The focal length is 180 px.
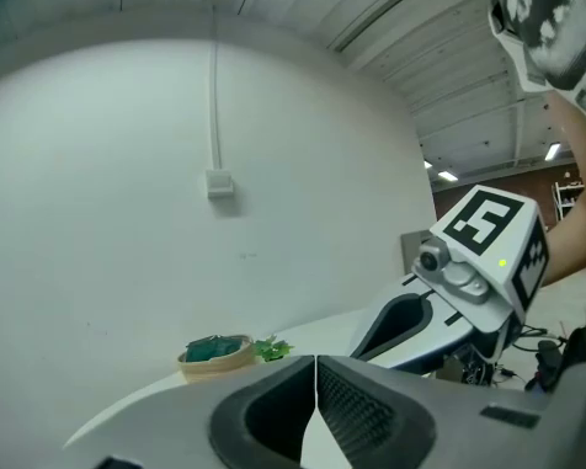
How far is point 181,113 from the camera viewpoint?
0.643 m

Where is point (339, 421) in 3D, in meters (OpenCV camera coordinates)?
(0.020, 0.089, 0.061)

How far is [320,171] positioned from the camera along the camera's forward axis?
0.923 m

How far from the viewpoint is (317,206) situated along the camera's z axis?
87.8cm

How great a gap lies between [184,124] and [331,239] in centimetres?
80.7

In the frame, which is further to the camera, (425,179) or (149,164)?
(425,179)

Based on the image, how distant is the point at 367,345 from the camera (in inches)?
4.90

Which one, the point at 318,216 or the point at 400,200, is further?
the point at 400,200

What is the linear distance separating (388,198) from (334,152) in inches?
20.83

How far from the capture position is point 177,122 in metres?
0.634

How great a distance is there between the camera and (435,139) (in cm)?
280.6

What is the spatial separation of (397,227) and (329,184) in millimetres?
653

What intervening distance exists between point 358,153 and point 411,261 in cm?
82.8

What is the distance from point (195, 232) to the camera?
615 millimetres

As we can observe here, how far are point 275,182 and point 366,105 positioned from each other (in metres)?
1.155

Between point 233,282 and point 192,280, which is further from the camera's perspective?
point 233,282

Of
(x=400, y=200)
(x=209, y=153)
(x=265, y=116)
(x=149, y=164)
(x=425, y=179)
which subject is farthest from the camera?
(x=425, y=179)

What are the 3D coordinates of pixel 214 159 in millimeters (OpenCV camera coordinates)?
(-298, -289, 678)

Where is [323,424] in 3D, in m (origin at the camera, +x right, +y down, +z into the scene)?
(0.046, 0.337, 0.228)

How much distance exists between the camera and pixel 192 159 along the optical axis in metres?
0.646

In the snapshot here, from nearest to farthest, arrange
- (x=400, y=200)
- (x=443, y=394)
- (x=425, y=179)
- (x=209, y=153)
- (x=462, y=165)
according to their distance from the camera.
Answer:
(x=443, y=394), (x=209, y=153), (x=400, y=200), (x=425, y=179), (x=462, y=165)

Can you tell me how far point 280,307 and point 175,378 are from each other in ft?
1.476

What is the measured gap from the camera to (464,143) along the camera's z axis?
9.046 feet
